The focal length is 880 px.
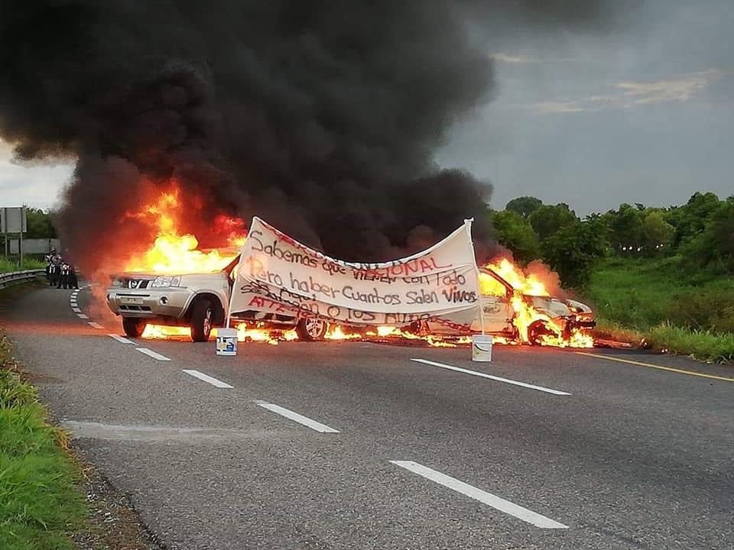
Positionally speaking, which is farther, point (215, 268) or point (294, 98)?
point (294, 98)

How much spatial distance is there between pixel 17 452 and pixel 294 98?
22279mm

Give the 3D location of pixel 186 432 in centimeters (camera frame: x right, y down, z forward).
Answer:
(-141, 123, 688)

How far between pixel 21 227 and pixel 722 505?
35.0 metres

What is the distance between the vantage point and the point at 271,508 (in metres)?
4.92

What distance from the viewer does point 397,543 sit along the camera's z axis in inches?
173

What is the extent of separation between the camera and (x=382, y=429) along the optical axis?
7.34 meters

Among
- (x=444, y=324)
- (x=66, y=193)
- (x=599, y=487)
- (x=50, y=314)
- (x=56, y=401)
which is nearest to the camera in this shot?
(x=599, y=487)

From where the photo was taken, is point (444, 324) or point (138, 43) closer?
point (444, 324)

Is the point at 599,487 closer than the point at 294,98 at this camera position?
Yes

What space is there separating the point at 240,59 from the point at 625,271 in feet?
123

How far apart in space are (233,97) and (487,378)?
17164mm

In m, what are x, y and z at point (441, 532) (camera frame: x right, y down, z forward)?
(0.39, 1.34, 4.59)

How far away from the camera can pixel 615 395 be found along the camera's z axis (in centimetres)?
969

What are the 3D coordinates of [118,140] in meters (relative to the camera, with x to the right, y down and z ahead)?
(-6.60, -3.56, 23.38)

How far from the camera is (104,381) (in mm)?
9234

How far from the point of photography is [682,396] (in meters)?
9.87

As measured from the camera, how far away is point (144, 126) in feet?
75.2

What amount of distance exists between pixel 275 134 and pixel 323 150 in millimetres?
1513

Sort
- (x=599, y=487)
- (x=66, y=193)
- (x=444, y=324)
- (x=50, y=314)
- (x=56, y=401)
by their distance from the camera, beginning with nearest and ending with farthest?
1. (x=599, y=487)
2. (x=56, y=401)
3. (x=444, y=324)
4. (x=50, y=314)
5. (x=66, y=193)

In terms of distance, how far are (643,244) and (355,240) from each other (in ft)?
152

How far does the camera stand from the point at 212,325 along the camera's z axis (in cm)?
1396

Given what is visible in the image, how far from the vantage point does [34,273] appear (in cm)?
3875
